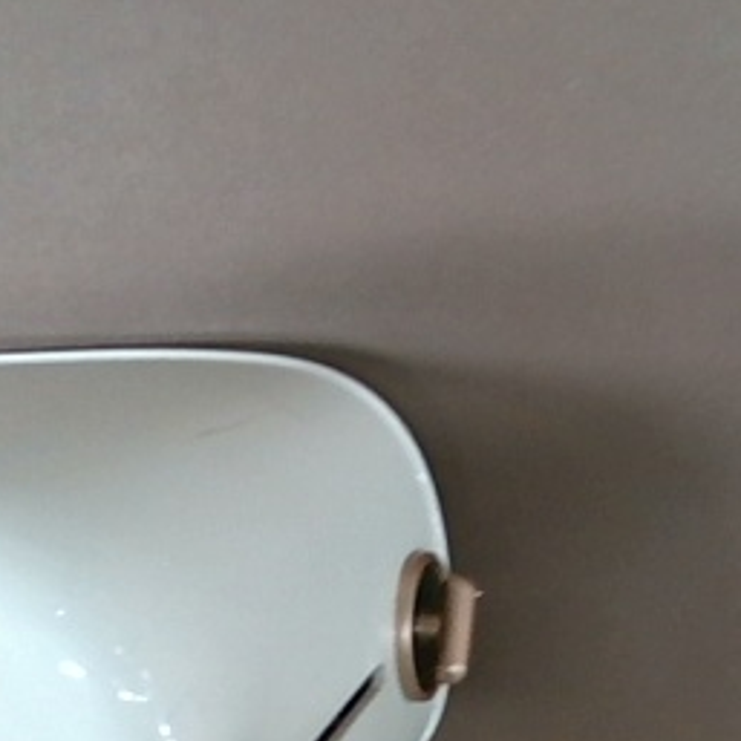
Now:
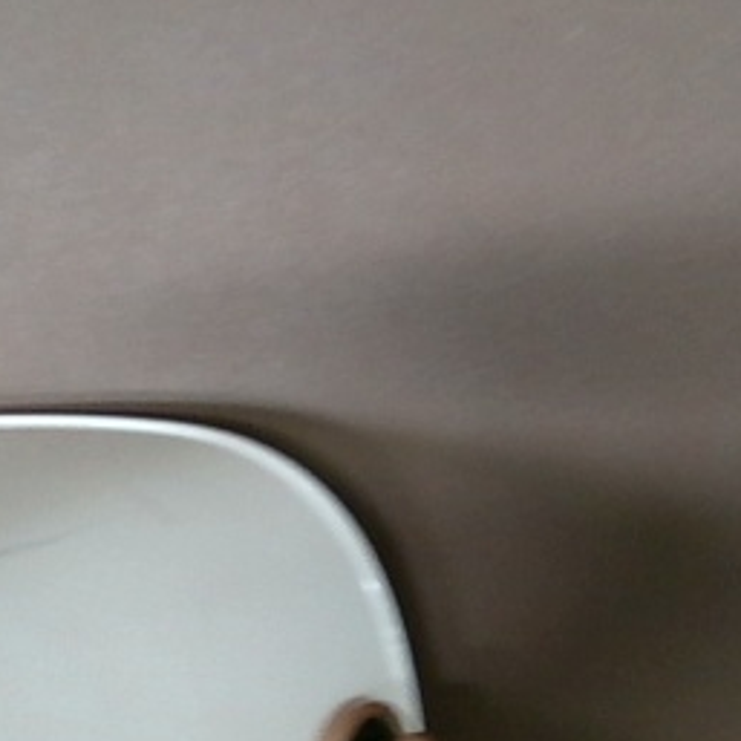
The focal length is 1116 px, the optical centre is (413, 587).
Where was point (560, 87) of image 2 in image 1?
[559, 119]
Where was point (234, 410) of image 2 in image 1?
[305, 346]
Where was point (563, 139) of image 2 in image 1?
[560, 155]
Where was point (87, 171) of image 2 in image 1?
[186, 163]
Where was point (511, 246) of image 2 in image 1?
[521, 228]
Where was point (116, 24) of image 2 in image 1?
[217, 54]
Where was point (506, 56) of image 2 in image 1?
[520, 95]
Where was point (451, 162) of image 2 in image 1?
[478, 168]
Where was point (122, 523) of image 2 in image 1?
[275, 419]
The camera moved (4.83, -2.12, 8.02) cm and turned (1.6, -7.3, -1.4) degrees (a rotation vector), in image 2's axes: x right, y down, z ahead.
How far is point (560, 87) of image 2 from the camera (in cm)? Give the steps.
In image 1: (559, 119)
Lens distortion: small
Without the rotation = (559, 119) rotated by (-1.6, 7.3, 1.4) degrees = (716, 149)
Parallax in x = 716 - 560 = 156 px
Pixels from centre = 716 - 413 = 303 px
Depth = (focal length * move right - pixels from centre * move ahead) / parallax = (1116 * 4.83 - 303 * 8.02) / 156 = (5390.28 - 2430.06) / 156 = 2960.22 / 156 = 19.0 cm
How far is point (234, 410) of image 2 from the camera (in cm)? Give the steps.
In image 1: (305, 346)
Lens distortion: small
Without the rotation = (305, 346) rotated by (-1.6, 7.3, 1.4) degrees = (453, 379)
Parallax in x = 453 - 234 = 219 px
Pixels from centre = 453 - 413 = 40 px
Depth = (focal length * move right - pixels from centre * move ahead) / parallax = (1116 * 4.83 - 40 * 8.02) / 219 = (5390.28 - 320.8) / 219 = 5069.48 / 219 = 23.1 cm
